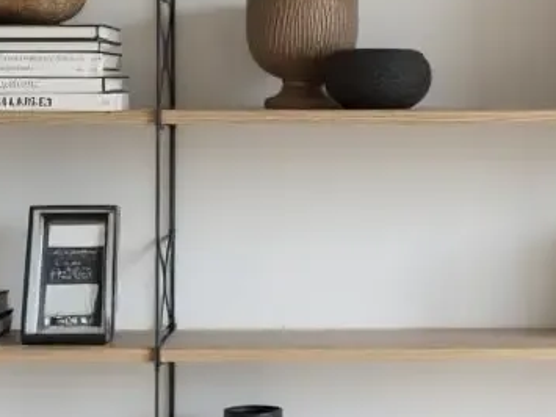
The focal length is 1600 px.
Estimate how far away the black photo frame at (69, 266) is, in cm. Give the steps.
Opposite edges: (72, 205), (67, 344)
Physical size ≈ 24.3 cm
Size in pixels = √((72 − 67)² + (344 − 205)²) = 139 px
Depth = focal length × physical size / size in pixels = 1600 × 24.3 / 139 = 279.7 cm
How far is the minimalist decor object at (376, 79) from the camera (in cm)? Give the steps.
Opposite edges: (321, 79), (432, 79)
Physical size ≈ 18.7 cm
Size in pixels = 432 − 321 = 111 px
Depth = focal length × physical size / size in pixels = 1600 × 18.7 / 111 = 269.5 cm
